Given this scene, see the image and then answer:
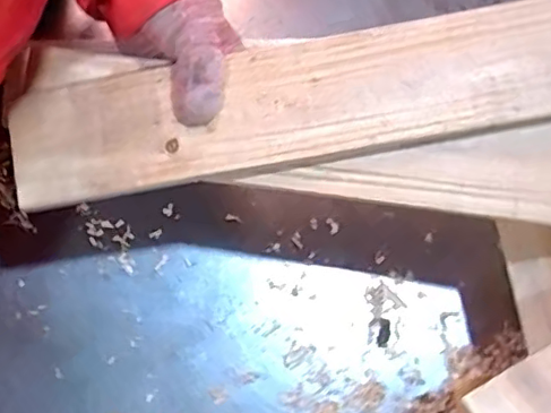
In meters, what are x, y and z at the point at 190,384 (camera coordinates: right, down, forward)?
(-0.067, 0.137, 0.496)

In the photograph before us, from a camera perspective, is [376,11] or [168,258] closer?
[168,258]

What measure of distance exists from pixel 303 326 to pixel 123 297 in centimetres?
14.6

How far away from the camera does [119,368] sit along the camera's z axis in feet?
1.609

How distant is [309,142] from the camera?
1.406 feet

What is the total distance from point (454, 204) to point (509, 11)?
0.446 ft

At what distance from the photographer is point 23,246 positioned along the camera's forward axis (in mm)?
508

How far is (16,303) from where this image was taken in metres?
0.493

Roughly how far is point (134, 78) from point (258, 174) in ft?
0.352

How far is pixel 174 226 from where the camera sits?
53.0 centimetres

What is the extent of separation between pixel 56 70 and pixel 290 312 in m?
0.259

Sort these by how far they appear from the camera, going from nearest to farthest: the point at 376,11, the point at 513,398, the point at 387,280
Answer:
the point at 513,398
the point at 387,280
the point at 376,11

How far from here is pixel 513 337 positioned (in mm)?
533

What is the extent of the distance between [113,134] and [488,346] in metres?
0.335

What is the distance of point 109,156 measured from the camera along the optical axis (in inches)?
16.37

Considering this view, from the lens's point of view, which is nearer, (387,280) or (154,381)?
(154,381)

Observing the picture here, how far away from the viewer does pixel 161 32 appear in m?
0.420

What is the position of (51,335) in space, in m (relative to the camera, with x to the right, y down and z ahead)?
(-0.176, 0.101, 0.489)

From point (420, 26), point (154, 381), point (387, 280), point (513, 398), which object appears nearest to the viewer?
point (513, 398)

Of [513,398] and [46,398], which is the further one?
[46,398]

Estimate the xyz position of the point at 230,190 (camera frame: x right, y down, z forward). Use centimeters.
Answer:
(-4.0, -1.4, 54.4)

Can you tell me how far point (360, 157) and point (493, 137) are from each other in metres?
0.090

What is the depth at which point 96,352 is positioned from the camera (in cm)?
49.2
